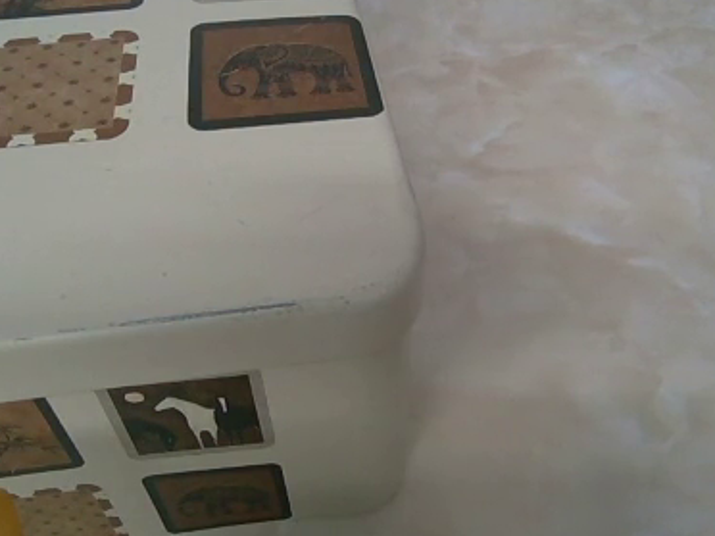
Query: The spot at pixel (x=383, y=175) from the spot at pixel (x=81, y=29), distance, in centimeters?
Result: Best guess: 8.4 cm.
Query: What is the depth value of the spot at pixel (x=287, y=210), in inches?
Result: Looks like 5.3 in.
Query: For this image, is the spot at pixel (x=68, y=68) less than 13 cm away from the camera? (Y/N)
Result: N
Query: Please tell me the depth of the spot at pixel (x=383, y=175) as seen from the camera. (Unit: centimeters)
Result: I'd estimate 14.1 cm.
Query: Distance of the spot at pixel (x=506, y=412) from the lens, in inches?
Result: 8.0 in, roughly.
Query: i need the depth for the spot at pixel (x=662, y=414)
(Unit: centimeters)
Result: 20.0 cm, roughly.
